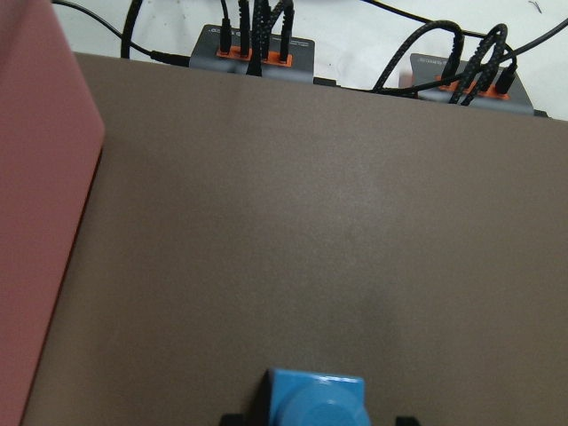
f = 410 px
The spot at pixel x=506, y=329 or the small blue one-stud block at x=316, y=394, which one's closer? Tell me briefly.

Closer: the small blue one-stud block at x=316, y=394

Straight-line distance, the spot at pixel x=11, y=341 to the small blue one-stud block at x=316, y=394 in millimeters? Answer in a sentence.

It comes to 102 mm.

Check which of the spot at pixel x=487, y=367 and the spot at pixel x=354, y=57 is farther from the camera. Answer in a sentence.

The spot at pixel x=354, y=57 is further away.

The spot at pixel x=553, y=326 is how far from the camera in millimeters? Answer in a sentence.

It's roughly 191 mm from the lens.

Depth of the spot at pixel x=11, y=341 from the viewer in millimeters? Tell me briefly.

Close to 136 mm.

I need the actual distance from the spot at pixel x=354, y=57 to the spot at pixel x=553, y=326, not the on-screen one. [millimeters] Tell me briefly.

Looks like 267 mm.

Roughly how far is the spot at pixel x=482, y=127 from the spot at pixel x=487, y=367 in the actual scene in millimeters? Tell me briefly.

Just about 124 mm.

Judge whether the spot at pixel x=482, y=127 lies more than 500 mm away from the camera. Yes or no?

No

